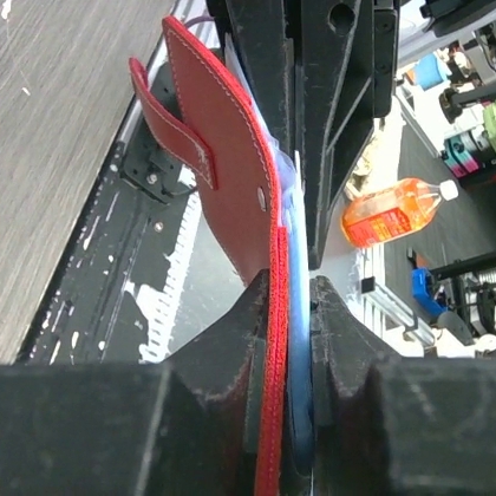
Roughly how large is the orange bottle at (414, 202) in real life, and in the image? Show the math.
Actual size ≈ 20.5 cm
Opposite edges: (344, 231), (456, 186)
Apparent size = √((456 − 344)² + (231 − 186)²) = 121 px
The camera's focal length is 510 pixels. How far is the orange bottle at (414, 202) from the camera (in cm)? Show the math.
Distance from the camera = focal length × actual size ÷ apparent size = 510 × 20.5 ÷ 121 = 86.4 cm
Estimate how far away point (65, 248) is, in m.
0.468
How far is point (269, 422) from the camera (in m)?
0.087
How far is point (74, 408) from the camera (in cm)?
3.2
